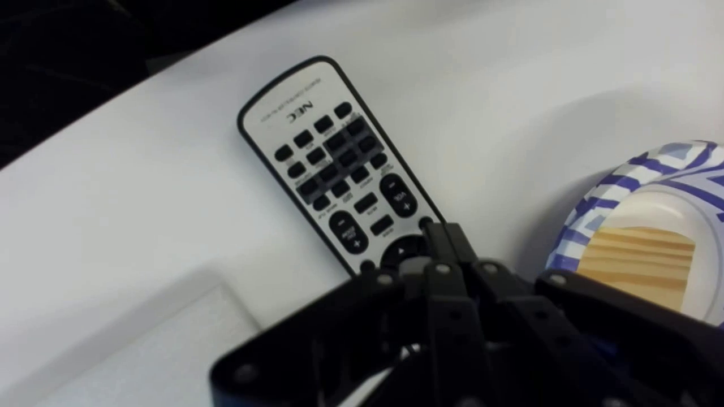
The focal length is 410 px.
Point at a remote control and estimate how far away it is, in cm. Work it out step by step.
Pixel: (310, 129)
Edges: (296, 204), (389, 139)
Apparent span = √((389 − 296)² + (204 − 139)²) = 113 px
Real span ≈ 5.0 cm
Depth = focal length × real span / apparent span = 410 × 5.0 / 113 = 18.1 cm
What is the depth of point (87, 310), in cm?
19.0
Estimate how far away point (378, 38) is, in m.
0.197
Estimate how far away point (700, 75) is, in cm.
22.2
